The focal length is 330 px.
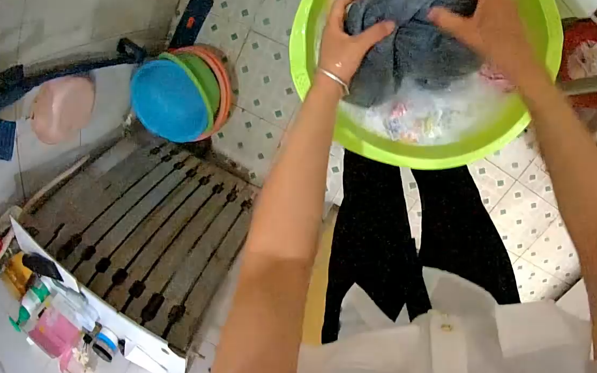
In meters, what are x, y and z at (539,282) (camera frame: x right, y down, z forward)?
(1.196, 0.492, 1.289)

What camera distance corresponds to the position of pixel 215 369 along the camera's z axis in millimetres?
239

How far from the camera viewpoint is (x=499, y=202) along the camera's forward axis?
1.167 metres

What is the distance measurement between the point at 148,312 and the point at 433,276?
0.658 m

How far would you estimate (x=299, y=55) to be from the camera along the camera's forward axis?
53.7 cm

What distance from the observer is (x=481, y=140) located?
1.862 feet

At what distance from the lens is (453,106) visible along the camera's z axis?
1.821 feet

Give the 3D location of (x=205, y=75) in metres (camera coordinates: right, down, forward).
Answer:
(-0.350, -0.387, 1.099)

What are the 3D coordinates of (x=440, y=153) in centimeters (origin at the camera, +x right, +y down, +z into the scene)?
(27.1, -6.7, 59.2)

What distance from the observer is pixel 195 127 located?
1.146 metres

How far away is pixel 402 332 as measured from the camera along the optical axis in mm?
240

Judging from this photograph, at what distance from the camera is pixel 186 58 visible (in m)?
1.065

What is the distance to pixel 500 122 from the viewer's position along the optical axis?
1.792ft
